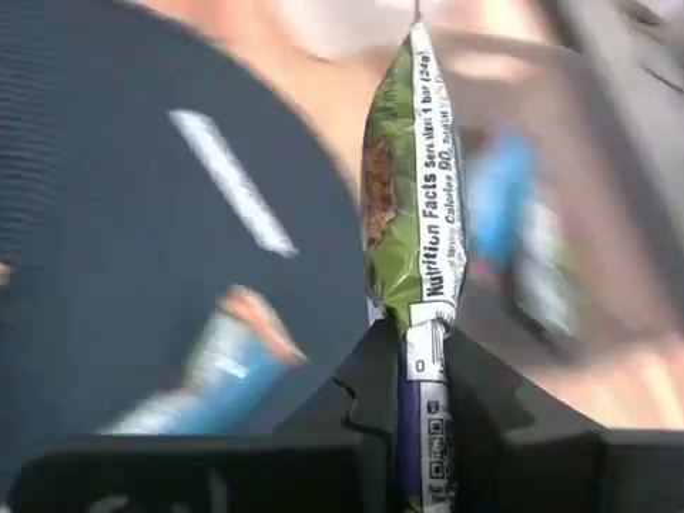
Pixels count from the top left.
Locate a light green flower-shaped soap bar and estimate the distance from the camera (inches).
No light green flower-shaped soap bar visible.

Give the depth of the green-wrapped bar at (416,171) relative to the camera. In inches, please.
4 in.

